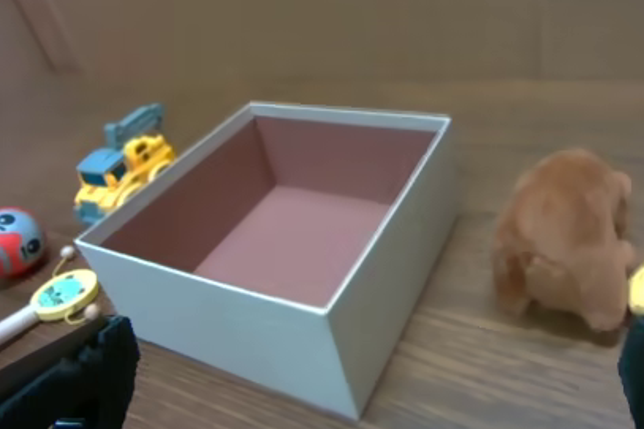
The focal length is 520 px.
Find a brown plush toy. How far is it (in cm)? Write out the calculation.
Pixel: (564, 261)
Edge pixels: (554, 307), (583, 150)
Size in pixels = √((583 − 554)² + (307 − 150)²) = 160 px
Real size ≈ 9.8 cm
Distance = focal length × real size / size in pixels = 520 × 9.8 / 160 = 31.9 cm
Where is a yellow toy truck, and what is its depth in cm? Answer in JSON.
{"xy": [125, 163], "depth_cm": 48.1}
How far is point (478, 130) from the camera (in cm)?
54.0
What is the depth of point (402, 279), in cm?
32.5
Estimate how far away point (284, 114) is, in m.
0.451
